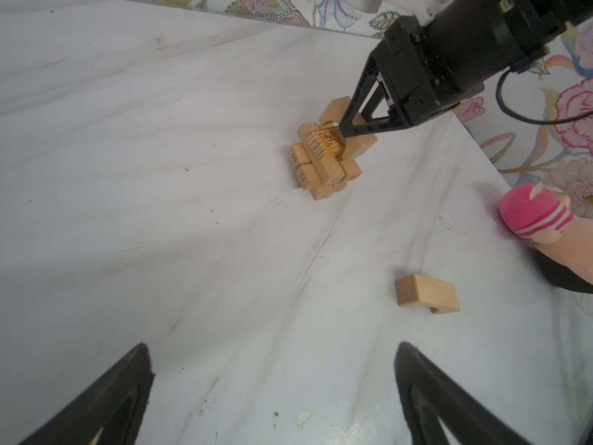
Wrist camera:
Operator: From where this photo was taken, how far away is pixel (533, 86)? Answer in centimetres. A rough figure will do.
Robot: approximately 55 cm
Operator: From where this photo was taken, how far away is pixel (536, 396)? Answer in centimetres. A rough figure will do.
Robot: approximately 34 cm
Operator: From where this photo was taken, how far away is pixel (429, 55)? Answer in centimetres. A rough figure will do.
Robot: approximately 19 cm
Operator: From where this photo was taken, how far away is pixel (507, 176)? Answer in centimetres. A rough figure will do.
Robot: approximately 62 cm
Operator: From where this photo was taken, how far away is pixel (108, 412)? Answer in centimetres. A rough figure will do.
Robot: approximately 7 cm
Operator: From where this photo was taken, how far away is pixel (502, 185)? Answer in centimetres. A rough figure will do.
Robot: approximately 54 cm
